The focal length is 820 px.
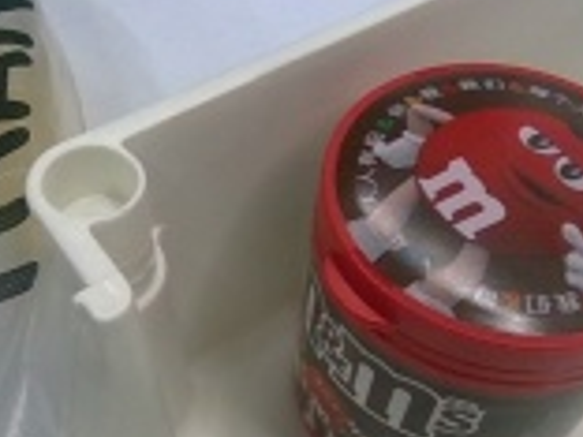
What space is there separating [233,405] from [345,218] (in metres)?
0.07

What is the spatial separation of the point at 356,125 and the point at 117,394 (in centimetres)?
6.4

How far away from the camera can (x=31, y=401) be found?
129mm

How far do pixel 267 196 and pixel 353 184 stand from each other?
3.4 centimetres

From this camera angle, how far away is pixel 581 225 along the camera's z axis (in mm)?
136

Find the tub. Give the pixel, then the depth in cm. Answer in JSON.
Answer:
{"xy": [491, 289], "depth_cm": 12.8}

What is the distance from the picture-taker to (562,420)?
0.15 meters

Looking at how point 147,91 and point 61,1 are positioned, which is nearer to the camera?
point 147,91

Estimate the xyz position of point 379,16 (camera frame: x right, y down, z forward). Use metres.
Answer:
(0.017, -0.038, 0.163)

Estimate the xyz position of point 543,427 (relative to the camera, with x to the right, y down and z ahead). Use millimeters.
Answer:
(46, 38, 148)

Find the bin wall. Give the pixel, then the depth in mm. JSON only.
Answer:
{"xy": [95, 211], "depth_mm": 132}

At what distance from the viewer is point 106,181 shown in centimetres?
13.5

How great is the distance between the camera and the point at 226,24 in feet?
0.95

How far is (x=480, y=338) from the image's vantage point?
125mm

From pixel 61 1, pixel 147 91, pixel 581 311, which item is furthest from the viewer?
pixel 61 1

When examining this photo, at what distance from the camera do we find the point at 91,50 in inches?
10.81

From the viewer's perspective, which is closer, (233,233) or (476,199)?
(476,199)

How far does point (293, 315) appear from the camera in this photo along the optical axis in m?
0.21
